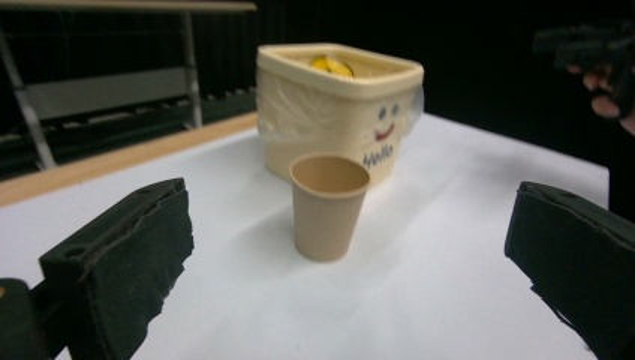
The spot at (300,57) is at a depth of 43.6 centimeters.
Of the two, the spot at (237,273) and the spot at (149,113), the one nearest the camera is the spot at (237,273).
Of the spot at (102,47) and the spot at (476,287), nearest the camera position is the spot at (476,287).
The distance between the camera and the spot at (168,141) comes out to 53.6 centimeters.
